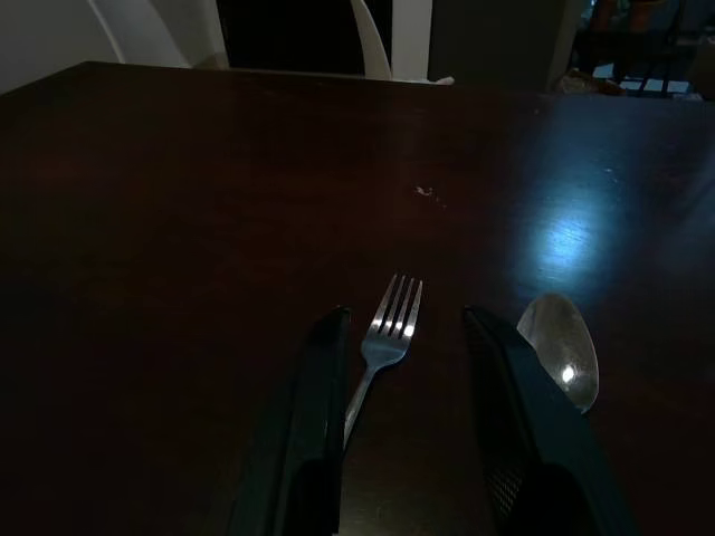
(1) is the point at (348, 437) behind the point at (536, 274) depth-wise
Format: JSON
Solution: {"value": false}
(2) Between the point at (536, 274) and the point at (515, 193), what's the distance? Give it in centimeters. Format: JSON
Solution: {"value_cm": 10.3}
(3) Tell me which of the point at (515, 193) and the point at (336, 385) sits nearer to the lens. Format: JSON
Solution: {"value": "point at (336, 385)"}
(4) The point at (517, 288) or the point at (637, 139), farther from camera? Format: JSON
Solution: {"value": "point at (637, 139)"}
